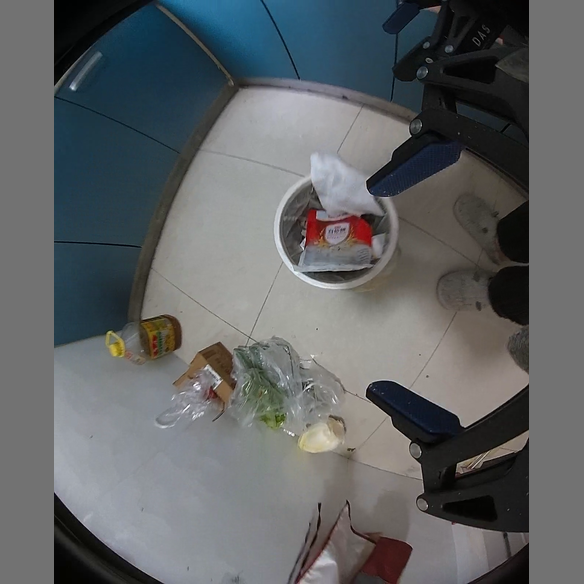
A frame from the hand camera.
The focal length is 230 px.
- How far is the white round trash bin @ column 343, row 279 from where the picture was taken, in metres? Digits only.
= 0.449
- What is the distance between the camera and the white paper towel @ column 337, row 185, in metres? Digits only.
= 0.415
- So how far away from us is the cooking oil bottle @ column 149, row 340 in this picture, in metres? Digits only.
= 0.680
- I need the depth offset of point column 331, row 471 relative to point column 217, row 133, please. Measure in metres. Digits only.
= -0.136
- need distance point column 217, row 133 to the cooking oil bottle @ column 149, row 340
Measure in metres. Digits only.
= 0.890
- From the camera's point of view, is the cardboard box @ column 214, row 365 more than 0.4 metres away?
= Yes.
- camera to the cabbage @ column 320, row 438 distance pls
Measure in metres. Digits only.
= 0.630
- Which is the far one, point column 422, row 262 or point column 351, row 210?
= point column 422, row 262
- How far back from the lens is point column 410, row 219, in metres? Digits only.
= 0.616
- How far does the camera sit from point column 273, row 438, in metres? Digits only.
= 0.685
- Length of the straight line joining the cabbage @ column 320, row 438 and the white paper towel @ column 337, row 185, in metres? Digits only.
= 0.747
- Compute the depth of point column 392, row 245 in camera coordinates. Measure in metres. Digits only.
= 0.397
